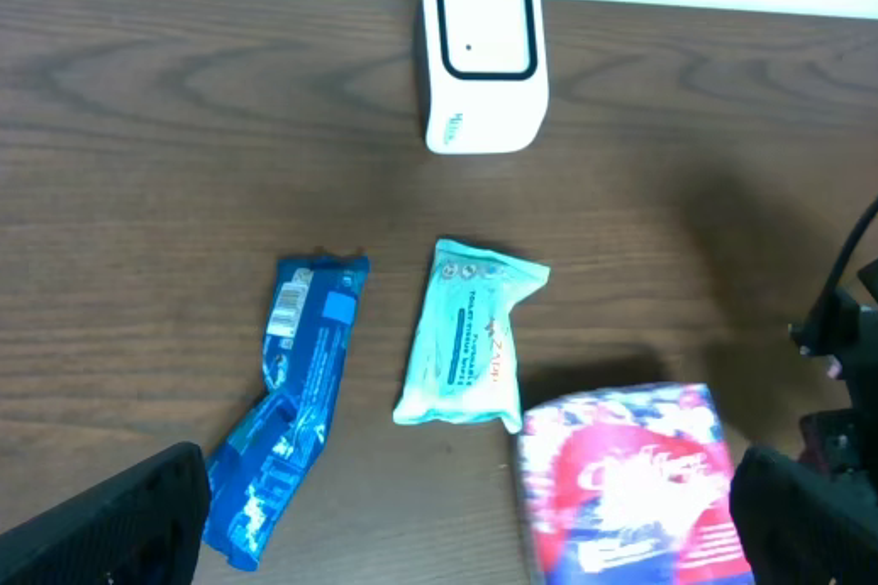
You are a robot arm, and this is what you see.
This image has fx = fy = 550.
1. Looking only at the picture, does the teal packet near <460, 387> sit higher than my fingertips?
yes
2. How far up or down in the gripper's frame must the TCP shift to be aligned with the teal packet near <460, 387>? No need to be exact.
14 centimetres down
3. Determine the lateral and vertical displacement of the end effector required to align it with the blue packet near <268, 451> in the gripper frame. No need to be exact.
11 centimetres to the left, 15 centimetres down
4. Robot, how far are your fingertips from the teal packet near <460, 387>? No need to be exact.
~25 centimetres
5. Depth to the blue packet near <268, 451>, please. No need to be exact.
~31 centimetres
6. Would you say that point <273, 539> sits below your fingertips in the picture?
yes
